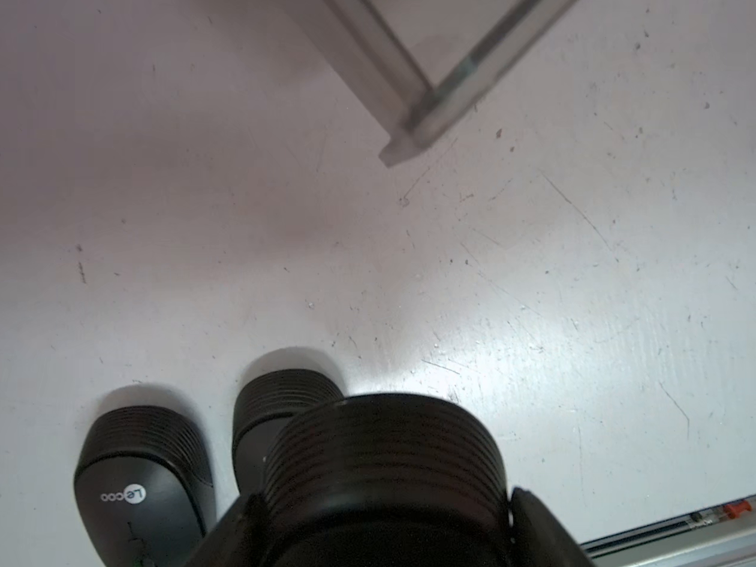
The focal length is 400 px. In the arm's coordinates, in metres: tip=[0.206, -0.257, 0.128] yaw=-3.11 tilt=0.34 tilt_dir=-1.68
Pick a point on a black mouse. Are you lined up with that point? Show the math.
Black mouse: pixel (385, 559)
Going straight down, the gripper lands at: (383, 518)
Offset right in the picture ≈ 0.000 m
Offset up in the picture ≈ 0.003 m
Picture right, in the arm's axes = (cos(yaw), sin(yaw)) = (cos(-3.11), sin(-3.11)) = (-1.000, -0.032)
Picture up, in the arm's axes = (-sin(yaw), cos(yaw)) = (0.032, -1.000)
Move = offset right * picture right + offset up * picture up = 0.000 * (-1.000, -0.032) + 0.003 * (0.032, -1.000) = (0.000, -0.003) m
New position = tip + move = (0.206, -0.257) + (0.000, -0.003) = (0.206, -0.260) m
Distance to move = sqrt(0.000^2 + (-0.003)^2) = 0.003 m
Lined up (within 0.02 m)? 0.003 < 0.02, so yes
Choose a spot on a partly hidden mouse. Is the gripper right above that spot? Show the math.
Partly hidden mouse: pixel (280, 403)
Going straight down, the gripper lands at: (383, 518)
Offset right in the picture ≈ -0.043 m
Offset up in the picture ≈ -0.011 m (as if seen from straight overhead; perspective puts the point's pixel above the landing spot)
Picture right, in the arm's axes = (cos(yaw), sin(yaw)) = (cos(-3.11), sin(-3.11)) = (-1.000, -0.032)
Picture up, in the arm's axes = (-sin(yaw), cos(yaw)) = (0.032, -1.000)
Move = offset right * picture right + offset up * picture up = -0.043 * (-1.000, -0.032) + (-0.011) * (0.032, -1.000) = (0.043, 0.012) m
New position = tip + move = (0.206, -0.257) + (0.043, 0.012) = (0.249, -0.245) m
Distance to move = sqrt(0.043^2 + 0.012^2) = 0.045 m
Lined up (within 0.02 m)? 0.045 >= 0.02, so no
